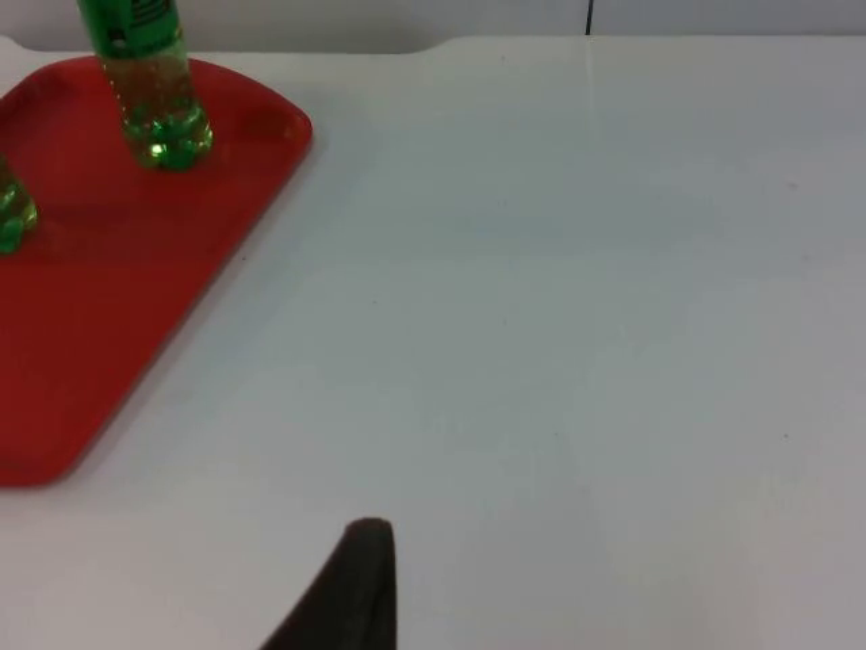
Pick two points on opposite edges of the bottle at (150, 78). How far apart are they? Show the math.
Physical size ≈ 5.4 cm
Endpoints: (112, 90), (189, 67)
Size in pixels = √((189 - 112)² + (90 - 67)²) = 80 px
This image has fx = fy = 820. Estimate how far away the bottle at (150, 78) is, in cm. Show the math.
Depth = focal length × physical size / size in pixels = 820 × 5.4 / 80 = 55.4 cm
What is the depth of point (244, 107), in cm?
64.1
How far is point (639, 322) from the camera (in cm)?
51.4
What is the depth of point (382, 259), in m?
0.558
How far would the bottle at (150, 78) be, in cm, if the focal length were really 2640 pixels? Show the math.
Depth = focal length × physical size / size in pixels = 2640 × 5.4 / 80 = 178.2 cm
